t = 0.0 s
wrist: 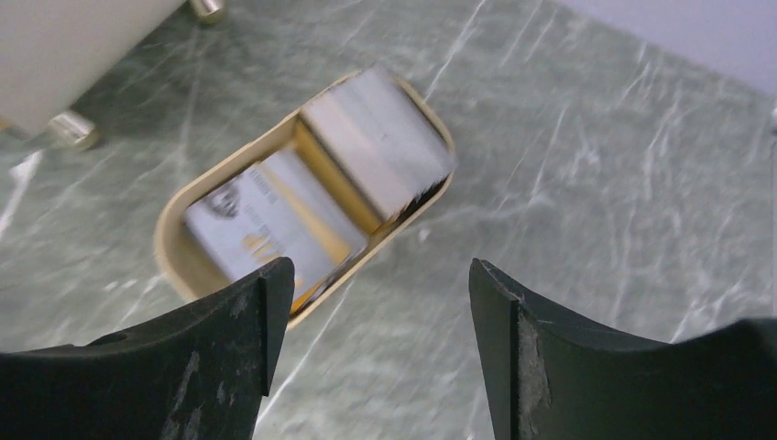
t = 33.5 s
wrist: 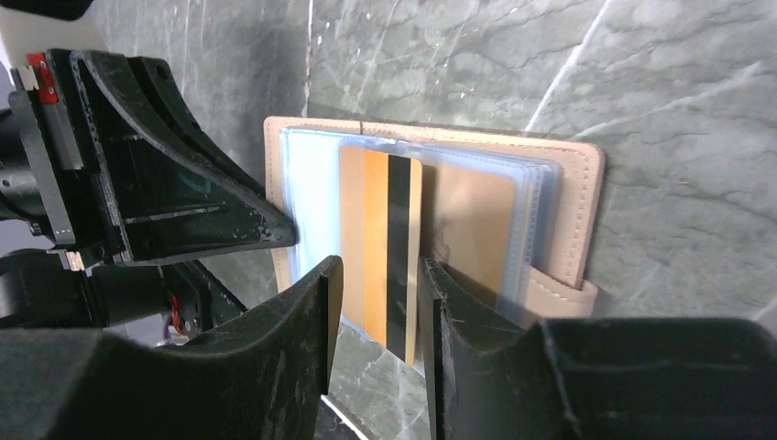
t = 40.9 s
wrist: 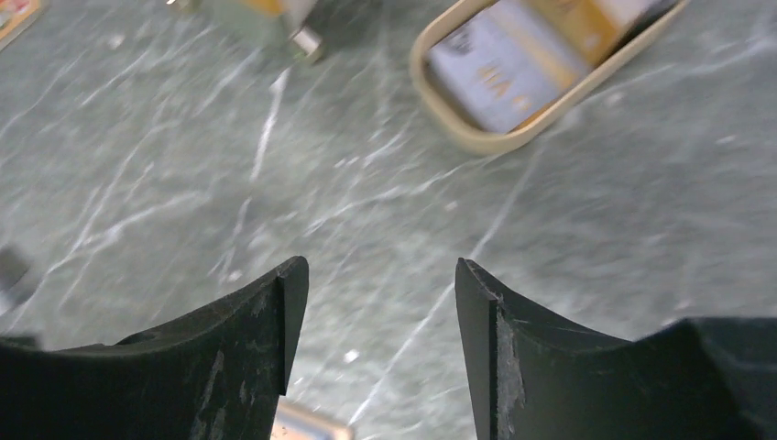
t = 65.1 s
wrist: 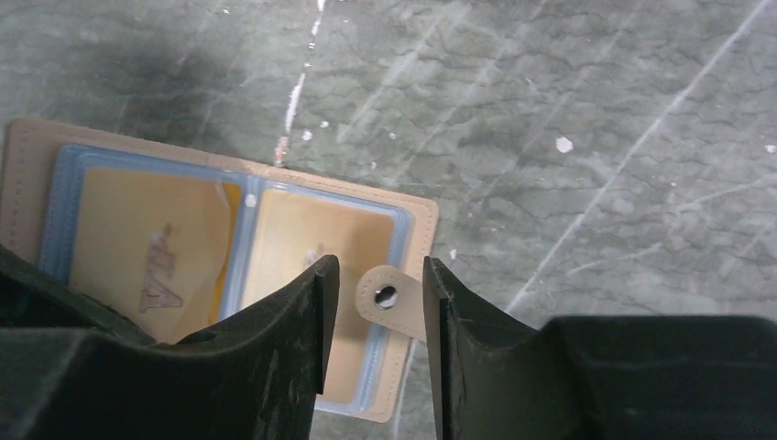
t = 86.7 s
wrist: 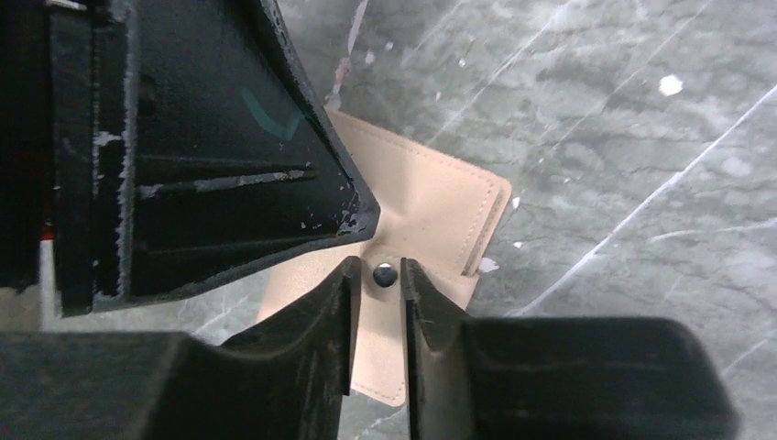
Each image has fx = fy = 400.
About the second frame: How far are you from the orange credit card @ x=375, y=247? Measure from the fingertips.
Distance from the fingertips to the orange credit card @ x=375, y=247: 0.8 inches.
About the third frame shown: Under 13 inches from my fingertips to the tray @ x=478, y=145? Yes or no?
yes
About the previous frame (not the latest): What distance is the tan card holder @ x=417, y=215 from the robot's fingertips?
Straight-line range from the fingertips to the tan card holder @ x=417, y=215: 1.4 inches.
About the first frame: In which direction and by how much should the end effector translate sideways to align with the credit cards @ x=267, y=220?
Laterally, the credit cards @ x=267, y=220 lie away from the gripper tips by 3.0 inches left.
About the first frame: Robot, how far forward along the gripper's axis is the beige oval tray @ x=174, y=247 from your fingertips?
The axial distance from the jaws to the beige oval tray @ x=174, y=247 is 2.0 inches.
